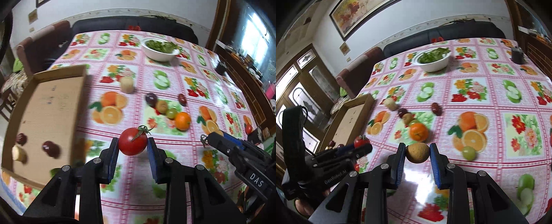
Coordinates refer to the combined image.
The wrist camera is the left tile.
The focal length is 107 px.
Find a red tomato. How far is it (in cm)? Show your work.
Position in the image: (133, 144)
Opposite edges: (128, 155), (138, 127)
Size in the image = sqrt((138 - 128)^2 + (155 - 127)^2) = 30 px
True size: about 3.3 cm
Distance = focal length * true size / size in the image = 107 * 3.3 / 30 = 11.8 cm
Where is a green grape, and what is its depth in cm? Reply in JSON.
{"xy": [171, 113], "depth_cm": 20.5}
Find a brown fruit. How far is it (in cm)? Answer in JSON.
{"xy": [162, 105], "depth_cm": 20.7}
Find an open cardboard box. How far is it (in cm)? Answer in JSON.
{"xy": [52, 111], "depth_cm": 19.2}
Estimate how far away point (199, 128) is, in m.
0.207
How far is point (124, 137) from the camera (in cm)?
11.2
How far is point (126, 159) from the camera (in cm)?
16.3
